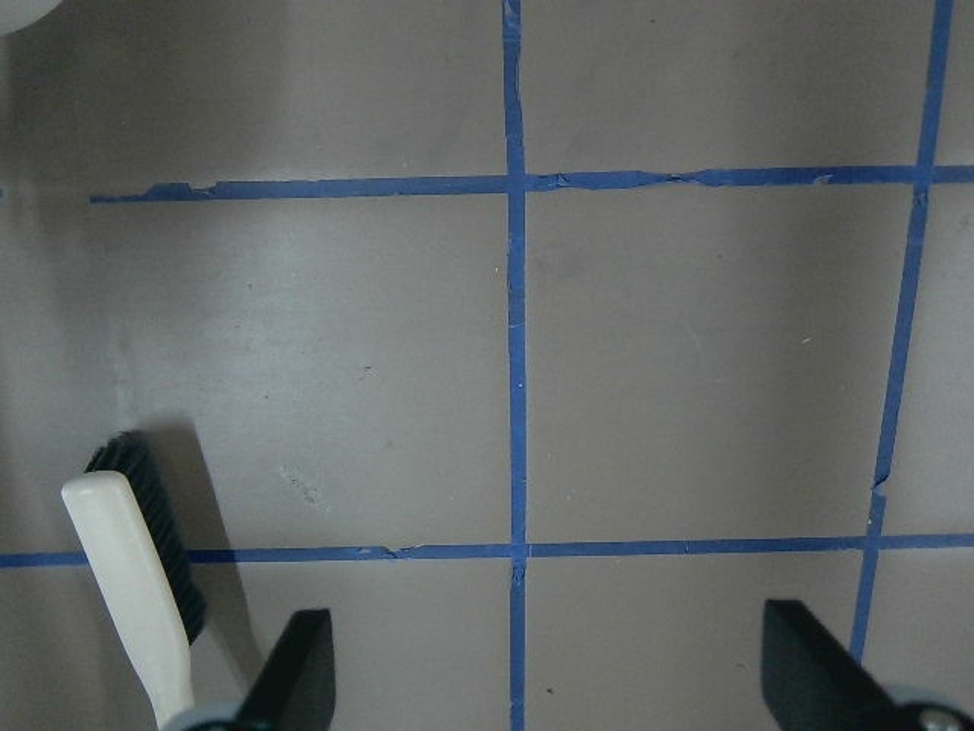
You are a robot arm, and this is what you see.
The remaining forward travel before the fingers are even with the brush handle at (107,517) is 24.2 cm.
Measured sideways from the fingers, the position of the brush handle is 23.3 cm left.
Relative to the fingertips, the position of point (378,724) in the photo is lower.
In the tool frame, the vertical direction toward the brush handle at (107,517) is down.
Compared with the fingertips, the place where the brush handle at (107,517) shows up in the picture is higher.
